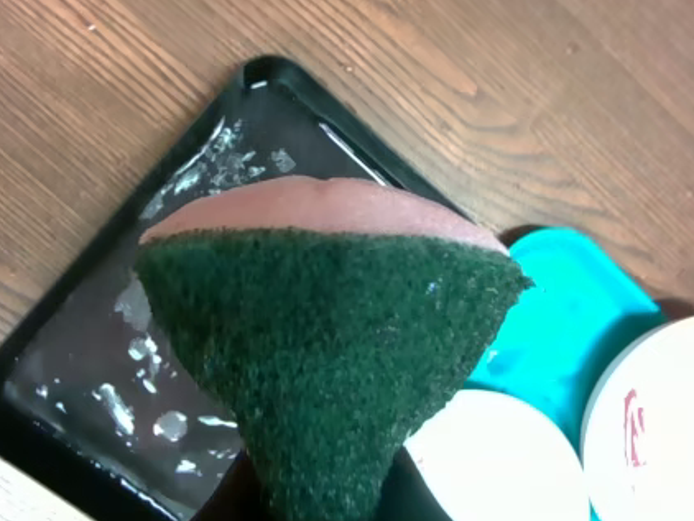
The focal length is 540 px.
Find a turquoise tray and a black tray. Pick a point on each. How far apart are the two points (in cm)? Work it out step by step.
Turquoise tray: at (587, 311), depth ≈ 38.2 cm
Black tray: at (73, 393), depth ≈ 32.2 cm
Gap across the image ≈ 34.4 cm
Depth gap = 38.2 - 32.2 = 6.0 cm
Distance = √(gap across the image² + depth gap²) = √(34.4² + 6.0²) = 34.9 cm
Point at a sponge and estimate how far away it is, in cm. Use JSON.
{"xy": [331, 327], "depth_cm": 6.6}
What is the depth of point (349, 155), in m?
0.35
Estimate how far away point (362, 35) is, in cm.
35.1
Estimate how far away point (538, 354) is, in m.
0.38
